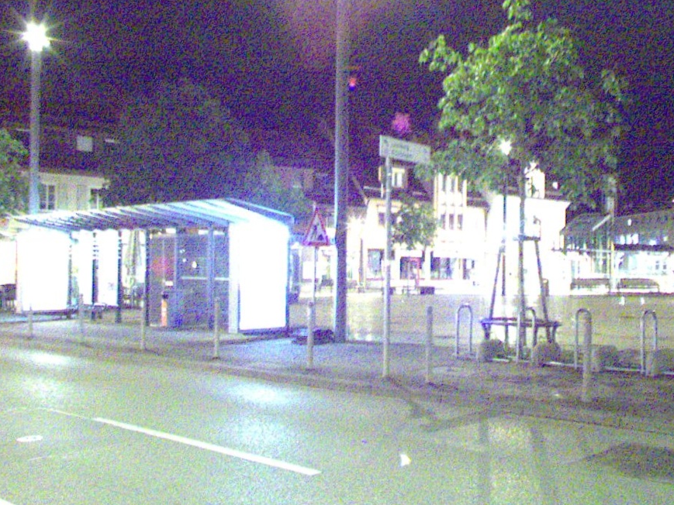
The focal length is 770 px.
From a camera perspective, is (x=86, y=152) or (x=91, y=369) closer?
(x=91, y=369)

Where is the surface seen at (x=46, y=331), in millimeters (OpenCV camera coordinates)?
(-6516, 1743, 17471)

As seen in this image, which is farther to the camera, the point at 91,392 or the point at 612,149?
the point at 612,149

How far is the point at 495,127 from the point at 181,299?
8506 millimetres

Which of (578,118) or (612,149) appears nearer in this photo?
(612,149)

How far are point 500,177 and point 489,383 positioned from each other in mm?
4583

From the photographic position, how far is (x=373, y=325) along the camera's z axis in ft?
62.8

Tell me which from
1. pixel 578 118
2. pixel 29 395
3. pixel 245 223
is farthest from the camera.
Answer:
pixel 245 223

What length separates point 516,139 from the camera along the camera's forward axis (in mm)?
11690

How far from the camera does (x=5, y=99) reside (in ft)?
139

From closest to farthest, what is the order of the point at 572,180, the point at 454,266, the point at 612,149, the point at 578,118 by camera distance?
the point at 612,149
the point at 578,118
the point at 572,180
the point at 454,266

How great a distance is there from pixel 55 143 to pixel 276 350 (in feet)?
112

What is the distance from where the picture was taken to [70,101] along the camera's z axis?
4513 cm

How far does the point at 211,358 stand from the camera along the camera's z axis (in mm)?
11922

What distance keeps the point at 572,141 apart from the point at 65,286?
1450cm

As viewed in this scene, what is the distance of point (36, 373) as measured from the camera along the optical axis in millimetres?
11067

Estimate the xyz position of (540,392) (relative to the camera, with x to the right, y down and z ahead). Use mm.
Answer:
(2325, 1543, 8727)

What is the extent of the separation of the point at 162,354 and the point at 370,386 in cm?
485

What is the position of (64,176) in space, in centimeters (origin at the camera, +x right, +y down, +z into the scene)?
(-1431, -385, 4105)

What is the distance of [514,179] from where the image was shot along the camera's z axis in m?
12.5

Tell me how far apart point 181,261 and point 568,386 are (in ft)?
36.4

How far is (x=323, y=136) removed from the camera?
57.2 meters

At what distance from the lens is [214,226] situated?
16857mm
